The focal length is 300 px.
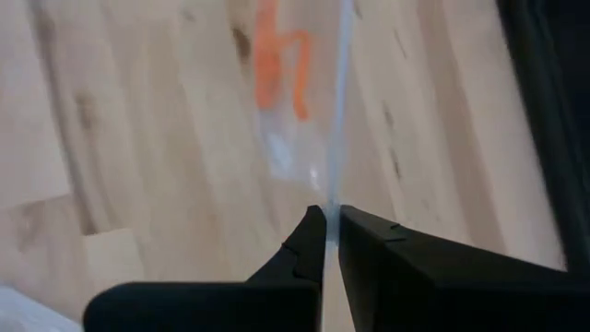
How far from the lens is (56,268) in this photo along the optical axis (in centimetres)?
18.2

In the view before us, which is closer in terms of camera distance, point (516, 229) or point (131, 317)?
point (131, 317)

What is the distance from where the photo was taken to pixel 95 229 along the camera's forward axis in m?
0.19

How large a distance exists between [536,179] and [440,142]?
0.279ft

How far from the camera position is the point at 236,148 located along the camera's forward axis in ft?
0.67

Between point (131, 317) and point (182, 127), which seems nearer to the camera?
point (131, 317)

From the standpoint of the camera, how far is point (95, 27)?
7.96 inches

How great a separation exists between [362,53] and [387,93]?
0.04m

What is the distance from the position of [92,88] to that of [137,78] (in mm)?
29

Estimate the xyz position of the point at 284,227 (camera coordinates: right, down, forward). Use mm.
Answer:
(-8, 41, 203)

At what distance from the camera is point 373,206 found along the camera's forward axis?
0.21 metres

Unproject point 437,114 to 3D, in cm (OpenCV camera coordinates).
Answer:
(10.8, -4.0, 22.7)

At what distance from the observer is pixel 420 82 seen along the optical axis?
0.746 feet

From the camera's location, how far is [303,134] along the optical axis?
0.21 meters

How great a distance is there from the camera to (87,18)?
202 millimetres

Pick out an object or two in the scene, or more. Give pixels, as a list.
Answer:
- orange bands (276, 64)

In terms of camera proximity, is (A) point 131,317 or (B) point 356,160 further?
(B) point 356,160

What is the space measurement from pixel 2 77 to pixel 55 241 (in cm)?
11.1
